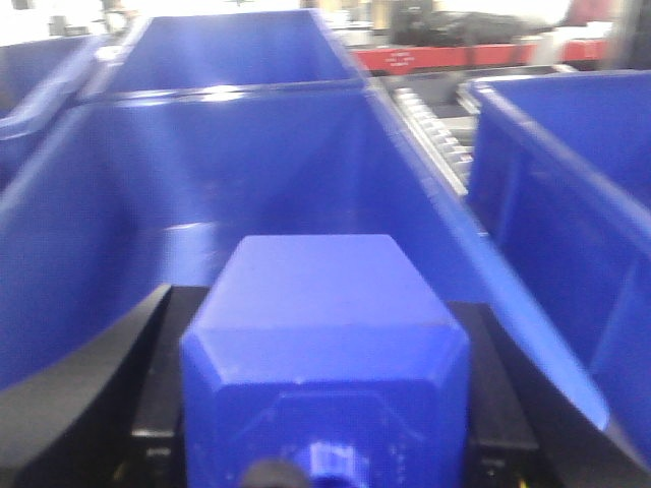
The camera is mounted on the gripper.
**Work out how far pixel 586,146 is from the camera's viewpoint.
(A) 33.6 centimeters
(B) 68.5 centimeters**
(B) 68.5 centimeters

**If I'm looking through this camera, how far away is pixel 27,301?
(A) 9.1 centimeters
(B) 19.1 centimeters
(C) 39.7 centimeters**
(C) 39.7 centimeters

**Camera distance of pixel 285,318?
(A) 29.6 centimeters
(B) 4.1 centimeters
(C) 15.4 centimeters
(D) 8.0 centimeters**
(D) 8.0 centimeters

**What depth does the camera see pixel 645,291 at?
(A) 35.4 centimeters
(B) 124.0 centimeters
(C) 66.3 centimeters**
(A) 35.4 centimeters

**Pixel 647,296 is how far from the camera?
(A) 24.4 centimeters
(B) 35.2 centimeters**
(B) 35.2 centimeters

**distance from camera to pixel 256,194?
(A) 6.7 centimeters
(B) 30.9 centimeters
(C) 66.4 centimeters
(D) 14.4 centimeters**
(C) 66.4 centimeters

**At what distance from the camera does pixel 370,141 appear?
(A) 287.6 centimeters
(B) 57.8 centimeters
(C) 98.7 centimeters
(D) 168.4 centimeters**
(B) 57.8 centimeters

